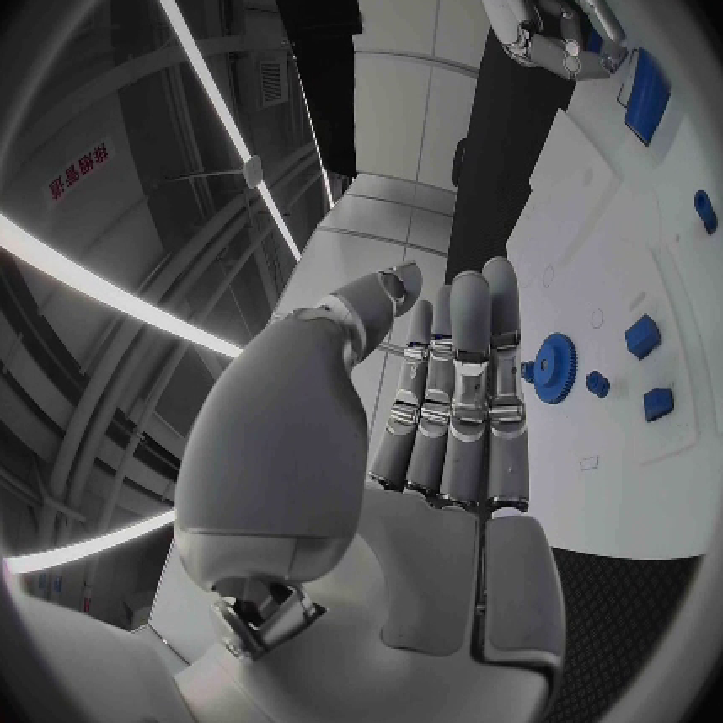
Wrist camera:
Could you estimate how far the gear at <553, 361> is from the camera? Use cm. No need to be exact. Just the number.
17

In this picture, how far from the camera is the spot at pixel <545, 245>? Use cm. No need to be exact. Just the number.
22

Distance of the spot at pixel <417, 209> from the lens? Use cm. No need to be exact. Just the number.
205

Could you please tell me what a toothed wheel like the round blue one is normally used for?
Transmitting rotation between machine parts.

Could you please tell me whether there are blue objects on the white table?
Yes, there are several blue objects on the white table.

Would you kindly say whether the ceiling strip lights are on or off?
They are on.

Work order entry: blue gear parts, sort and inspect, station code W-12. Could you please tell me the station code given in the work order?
The station code in the work order is W-12.

